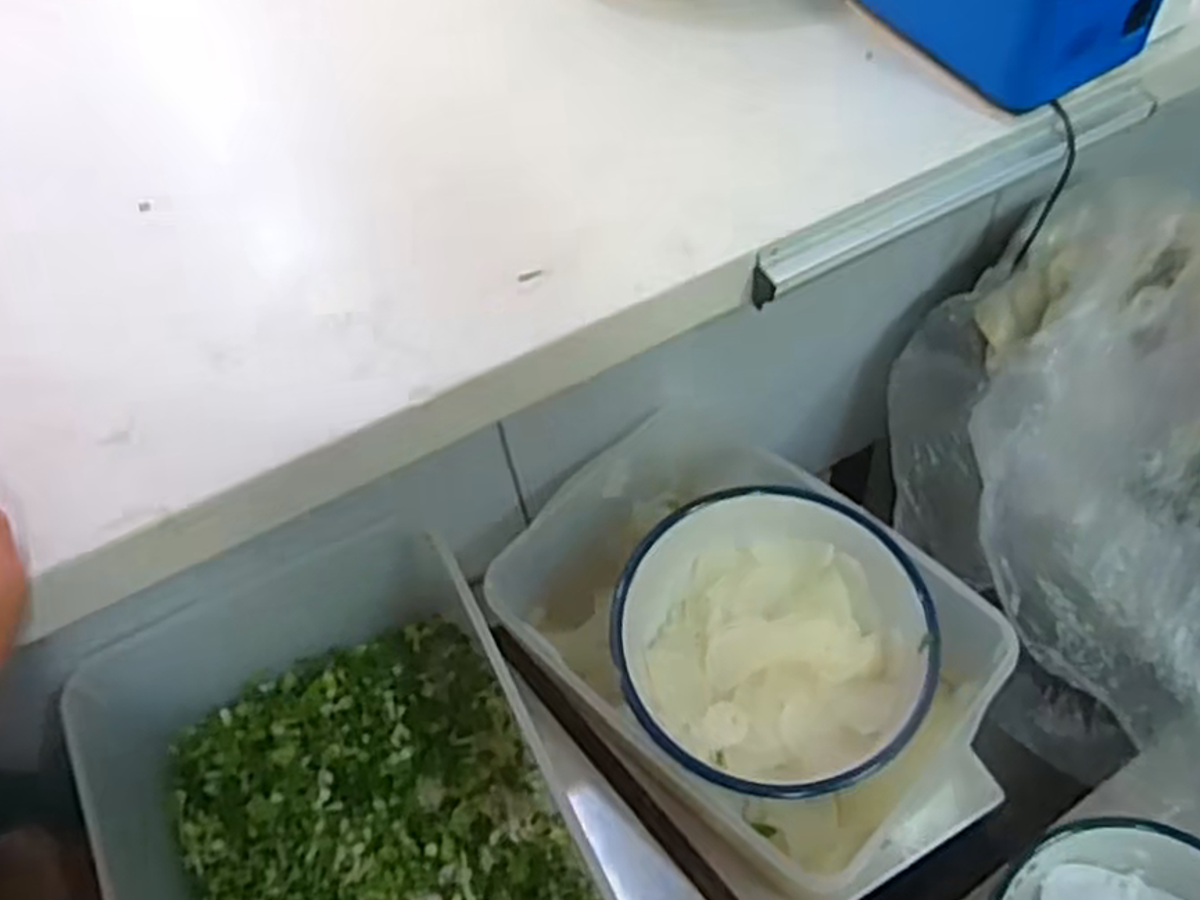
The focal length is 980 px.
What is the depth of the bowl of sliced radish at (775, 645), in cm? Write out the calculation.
Opposite edges: (609, 645), (942, 645)
Real span ≈ 19.4 cm
Apparent span = 942 − 609 = 333 px
Distance from the camera = focal length × real span / apparent span = 980 × 19.4 / 333 = 57.1 cm
